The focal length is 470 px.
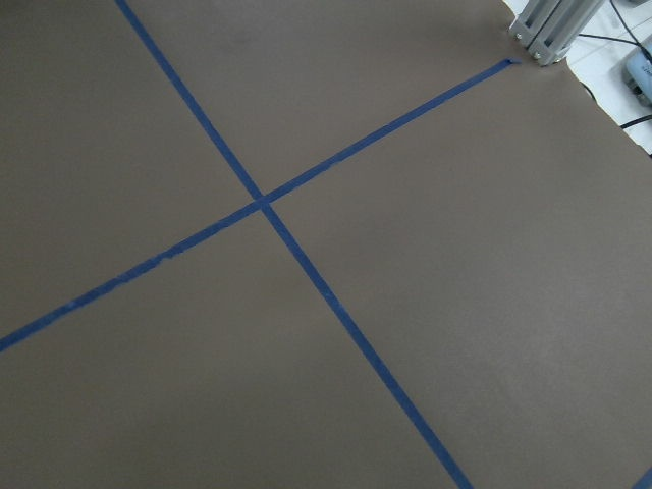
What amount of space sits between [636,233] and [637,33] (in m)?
0.455

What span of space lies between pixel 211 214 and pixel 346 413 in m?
0.213

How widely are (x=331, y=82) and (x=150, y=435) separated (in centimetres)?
38.2

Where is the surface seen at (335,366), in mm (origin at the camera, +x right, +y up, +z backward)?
(7, -105, -401)

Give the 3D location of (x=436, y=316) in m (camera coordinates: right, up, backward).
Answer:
(0.100, -0.067, -0.429)

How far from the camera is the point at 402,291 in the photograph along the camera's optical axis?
1.423 feet

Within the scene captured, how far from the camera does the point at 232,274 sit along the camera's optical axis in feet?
1.373

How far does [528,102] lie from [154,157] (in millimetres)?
410

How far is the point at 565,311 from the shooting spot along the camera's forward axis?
448mm

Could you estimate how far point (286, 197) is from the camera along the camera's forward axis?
17.85 inches

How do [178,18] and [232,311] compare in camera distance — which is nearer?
[232,311]

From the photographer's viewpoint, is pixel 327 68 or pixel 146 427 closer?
pixel 146 427

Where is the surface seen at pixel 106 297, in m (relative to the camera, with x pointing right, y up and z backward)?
(-0.186, -0.046, -0.397)

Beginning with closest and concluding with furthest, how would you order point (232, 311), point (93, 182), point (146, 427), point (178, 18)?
point (146, 427) → point (232, 311) → point (93, 182) → point (178, 18)

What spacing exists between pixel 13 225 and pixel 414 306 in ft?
1.183

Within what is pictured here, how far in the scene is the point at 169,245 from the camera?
1.382 feet

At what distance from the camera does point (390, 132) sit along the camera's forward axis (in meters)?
0.496

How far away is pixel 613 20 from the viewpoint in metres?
0.754

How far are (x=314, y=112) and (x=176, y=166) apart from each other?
0.495 feet

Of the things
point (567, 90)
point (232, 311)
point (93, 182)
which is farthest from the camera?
point (567, 90)

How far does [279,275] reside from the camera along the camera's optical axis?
1.392 ft

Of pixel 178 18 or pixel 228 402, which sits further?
pixel 178 18

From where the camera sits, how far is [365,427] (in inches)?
15.23
